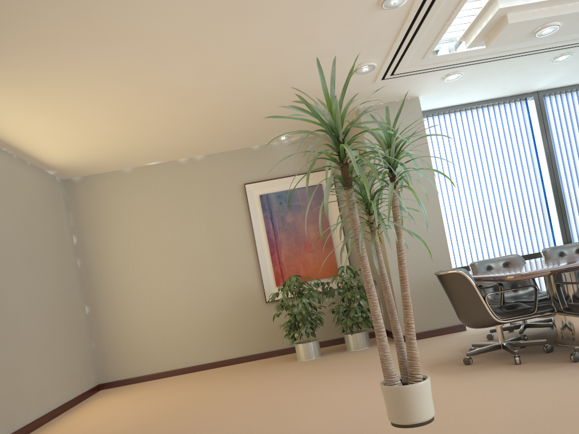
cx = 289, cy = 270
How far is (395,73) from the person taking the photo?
5423 millimetres

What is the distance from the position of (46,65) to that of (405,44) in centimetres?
317

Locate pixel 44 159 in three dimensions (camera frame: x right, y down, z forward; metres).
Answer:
(-3.00, -1.36, 6.10)

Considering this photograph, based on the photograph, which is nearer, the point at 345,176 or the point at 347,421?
the point at 345,176

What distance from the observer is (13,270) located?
17.3 feet

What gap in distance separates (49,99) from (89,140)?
4.02 ft

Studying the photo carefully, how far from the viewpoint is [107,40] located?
3.74 meters

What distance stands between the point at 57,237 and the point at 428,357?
4893mm

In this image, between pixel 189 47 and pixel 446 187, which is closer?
pixel 189 47

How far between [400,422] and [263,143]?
17.9 feet

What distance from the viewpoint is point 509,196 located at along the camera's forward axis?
7.16m

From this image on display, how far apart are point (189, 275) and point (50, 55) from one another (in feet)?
12.4

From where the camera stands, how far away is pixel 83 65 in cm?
404

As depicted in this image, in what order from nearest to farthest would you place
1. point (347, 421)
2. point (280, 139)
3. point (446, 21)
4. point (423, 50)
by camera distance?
point (347, 421), point (446, 21), point (423, 50), point (280, 139)

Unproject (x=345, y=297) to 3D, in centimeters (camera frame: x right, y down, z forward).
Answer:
(70, 34, 624)

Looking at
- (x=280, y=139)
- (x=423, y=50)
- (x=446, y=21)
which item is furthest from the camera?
(x=280, y=139)

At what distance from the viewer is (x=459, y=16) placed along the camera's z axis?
14.6 ft

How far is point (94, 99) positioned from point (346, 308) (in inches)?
143

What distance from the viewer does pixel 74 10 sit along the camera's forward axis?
331 cm

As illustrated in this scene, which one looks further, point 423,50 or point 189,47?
point 423,50

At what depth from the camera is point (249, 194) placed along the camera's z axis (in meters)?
7.16

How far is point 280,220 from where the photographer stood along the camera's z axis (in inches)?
282

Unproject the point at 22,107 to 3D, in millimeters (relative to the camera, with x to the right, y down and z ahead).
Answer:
(-2453, -1500, 4588)
